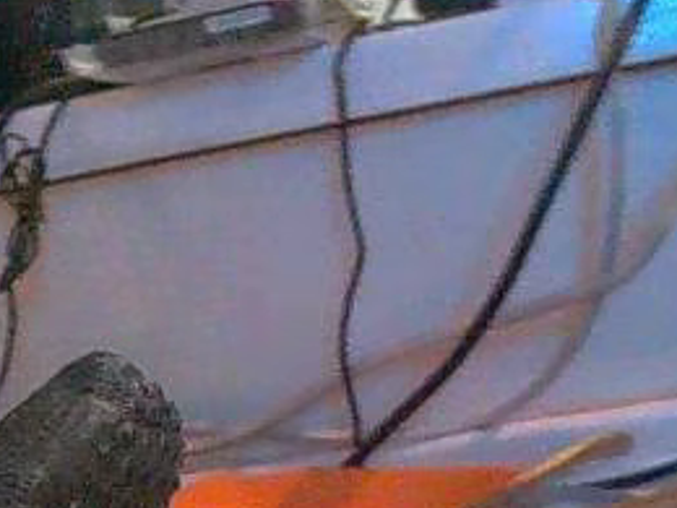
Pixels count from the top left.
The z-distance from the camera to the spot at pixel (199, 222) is 51.4 cm.
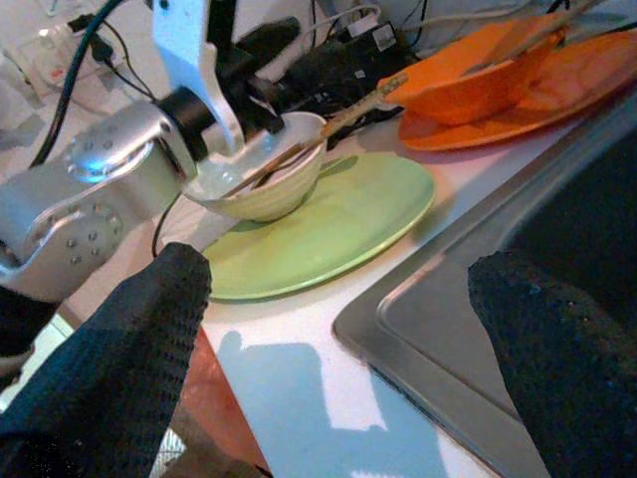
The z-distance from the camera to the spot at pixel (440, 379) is 17.5 cm.
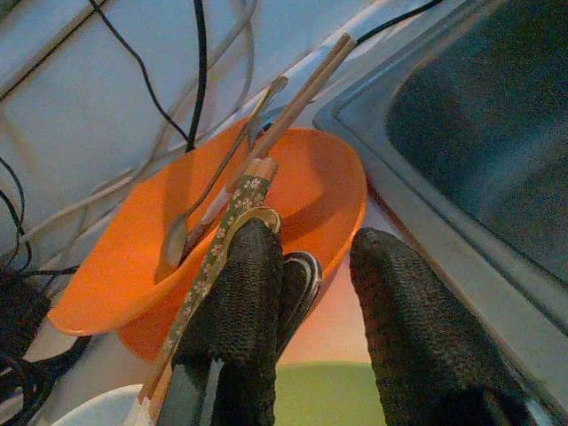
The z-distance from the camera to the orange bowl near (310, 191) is 27.2 cm.
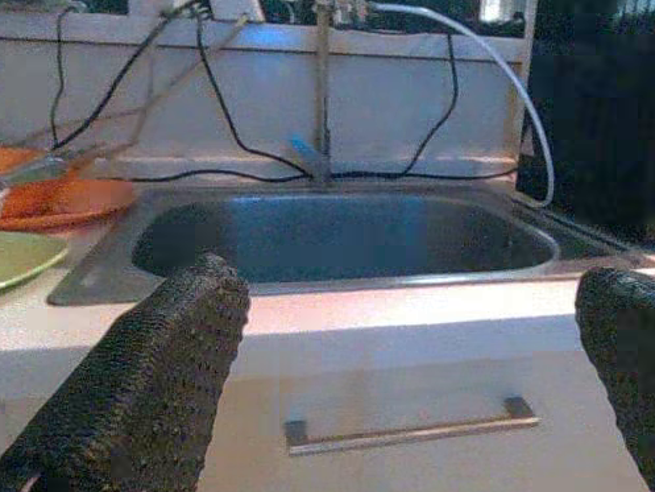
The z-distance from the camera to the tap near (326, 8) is 62.5 cm.
